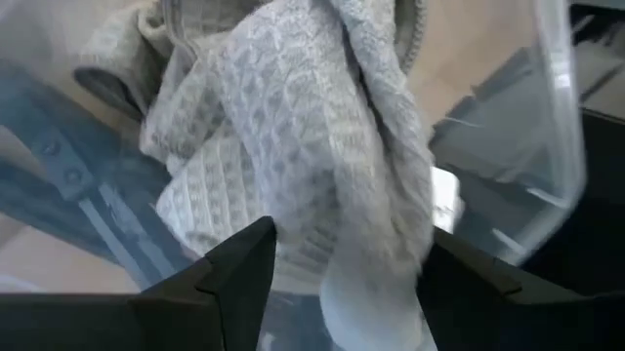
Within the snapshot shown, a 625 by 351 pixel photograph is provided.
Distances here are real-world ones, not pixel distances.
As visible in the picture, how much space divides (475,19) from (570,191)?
17.8 cm

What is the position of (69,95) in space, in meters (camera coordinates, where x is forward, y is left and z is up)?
(0.192, 0.150, 0.051)

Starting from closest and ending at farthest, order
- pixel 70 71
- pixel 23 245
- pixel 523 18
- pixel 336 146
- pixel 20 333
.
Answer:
1. pixel 20 333
2. pixel 336 146
3. pixel 70 71
4. pixel 23 245
5. pixel 523 18

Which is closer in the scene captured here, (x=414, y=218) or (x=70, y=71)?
(x=414, y=218)

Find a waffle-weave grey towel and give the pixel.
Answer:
[293, 127]

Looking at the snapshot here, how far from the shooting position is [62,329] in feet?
0.112

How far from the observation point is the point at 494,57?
12.22 inches

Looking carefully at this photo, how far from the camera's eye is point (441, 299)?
0.079 meters

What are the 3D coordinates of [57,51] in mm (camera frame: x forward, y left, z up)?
(180, 148, 73)

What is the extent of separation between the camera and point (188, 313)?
0.045 metres

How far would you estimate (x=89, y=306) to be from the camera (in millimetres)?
34

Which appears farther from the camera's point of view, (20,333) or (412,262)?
(412,262)

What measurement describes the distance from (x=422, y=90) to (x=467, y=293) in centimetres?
26.0

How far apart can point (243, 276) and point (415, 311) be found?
2.14 inches

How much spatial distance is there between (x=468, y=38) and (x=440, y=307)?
0.934ft

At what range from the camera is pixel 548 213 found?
0.635 ft

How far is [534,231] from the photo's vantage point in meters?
0.195

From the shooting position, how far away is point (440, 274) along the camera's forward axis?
7.9 cm
